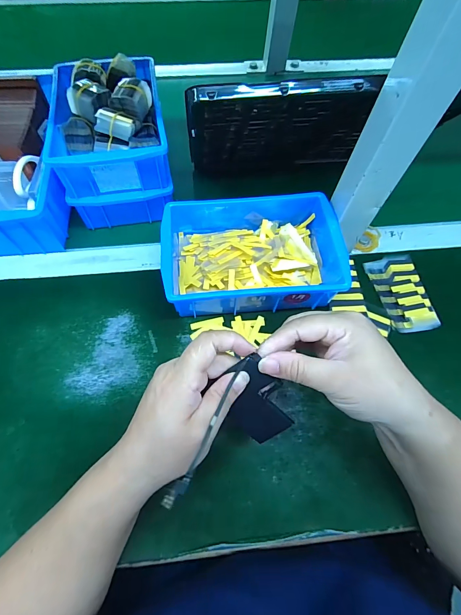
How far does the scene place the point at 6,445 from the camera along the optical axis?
31.1 cm

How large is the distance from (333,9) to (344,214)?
3.429ft

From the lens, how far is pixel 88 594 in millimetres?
223

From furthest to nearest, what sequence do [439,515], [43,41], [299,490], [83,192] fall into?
1. [43,41]
2. [83,192]
3. [299,490]
4. [439,515]

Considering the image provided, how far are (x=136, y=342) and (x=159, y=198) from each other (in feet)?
0.61

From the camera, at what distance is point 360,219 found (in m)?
0.37

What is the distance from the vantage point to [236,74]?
2.038 feet

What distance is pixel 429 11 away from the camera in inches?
8.24

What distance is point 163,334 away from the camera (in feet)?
1.22

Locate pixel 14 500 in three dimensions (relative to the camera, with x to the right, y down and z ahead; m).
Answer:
(-0.199, 0.176, 0.294)

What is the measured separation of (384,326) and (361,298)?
1.68 inches

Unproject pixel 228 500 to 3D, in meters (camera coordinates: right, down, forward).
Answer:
(-0.002, 0.177, 0.303)

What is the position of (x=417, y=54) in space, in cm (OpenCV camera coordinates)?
(13.5, -18.3, 22.3)

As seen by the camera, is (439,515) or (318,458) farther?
(318,458)

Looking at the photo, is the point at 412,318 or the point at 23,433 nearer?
the point at 23,433

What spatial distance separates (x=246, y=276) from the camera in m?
0.38

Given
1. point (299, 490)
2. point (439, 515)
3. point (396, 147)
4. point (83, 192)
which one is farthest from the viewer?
point (83, 192)

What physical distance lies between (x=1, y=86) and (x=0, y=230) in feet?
1.10

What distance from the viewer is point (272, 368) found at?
0.23 metres

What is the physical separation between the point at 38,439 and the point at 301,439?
0.26 meters

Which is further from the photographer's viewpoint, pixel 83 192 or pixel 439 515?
pixel 83 192

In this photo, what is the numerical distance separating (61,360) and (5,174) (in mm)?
255

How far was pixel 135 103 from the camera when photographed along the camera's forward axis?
35.0 cm
